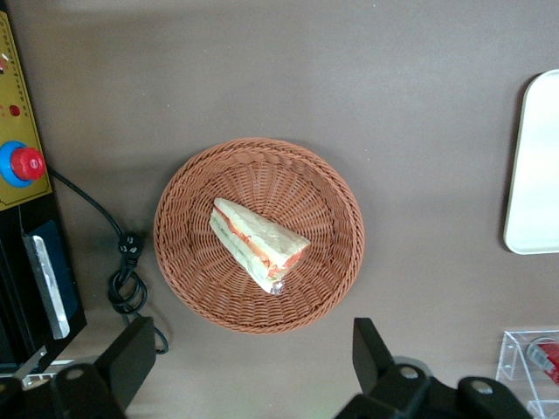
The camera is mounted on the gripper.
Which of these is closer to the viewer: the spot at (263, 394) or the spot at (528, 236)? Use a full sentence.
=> From the camera's viewpoint, the closer of the spot at (263, 394) and the spot at (528, 236) is the spot at (528, 236).
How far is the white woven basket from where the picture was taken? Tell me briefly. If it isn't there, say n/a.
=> n/a
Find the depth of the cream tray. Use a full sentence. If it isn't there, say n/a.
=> From the lens, the cream tray is about 0.49 m away.
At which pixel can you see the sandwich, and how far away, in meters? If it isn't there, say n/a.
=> (258, 243), 0.43 m
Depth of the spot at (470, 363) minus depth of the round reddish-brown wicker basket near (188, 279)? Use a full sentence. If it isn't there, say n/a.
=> Relative to the camera, the spot at (470, 363) is deeper than the round reddish-brown wicker basket near (188, 279) by 0.08 m.
